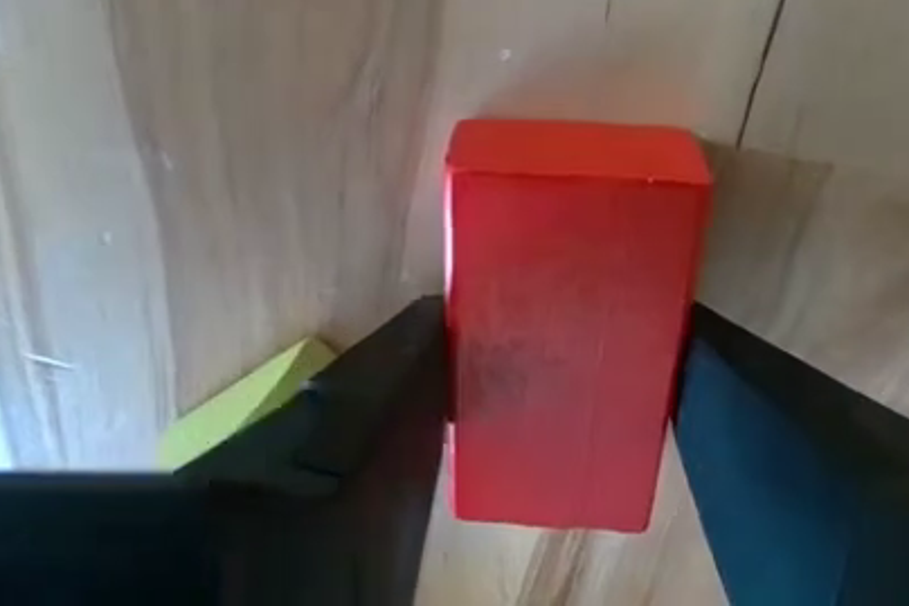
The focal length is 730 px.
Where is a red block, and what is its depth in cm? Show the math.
Pixel: (570, 343)
Edges: (446, 317), (687, 332)
Size in the image = √((687 - 446)² + (332 - 317)²) = 241 px
Physical size ≈ 3.0 cm
Depth = focal length × physical size / size in the image = 730 × 3.0 / 241 = 9.1 cm
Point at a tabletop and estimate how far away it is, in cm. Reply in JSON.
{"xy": [228, 64], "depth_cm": 9.3}
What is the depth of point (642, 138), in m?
0.090
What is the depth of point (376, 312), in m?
0.110
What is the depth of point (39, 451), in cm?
13.2
